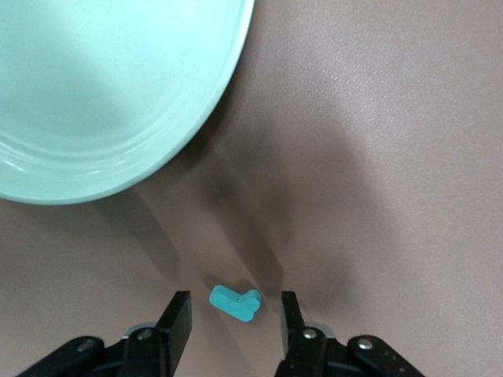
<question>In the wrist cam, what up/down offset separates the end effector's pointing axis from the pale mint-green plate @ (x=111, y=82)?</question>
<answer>Up: 11.6 cm.</answer>
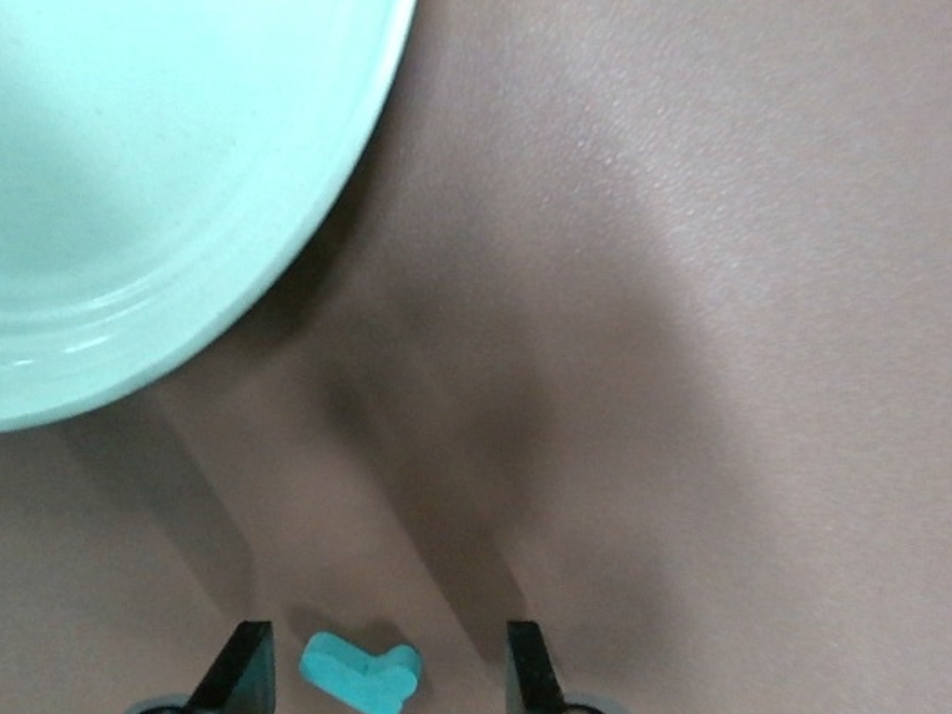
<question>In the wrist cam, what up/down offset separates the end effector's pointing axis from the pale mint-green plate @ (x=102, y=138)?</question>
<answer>Up: 11.5 cm.</answer>
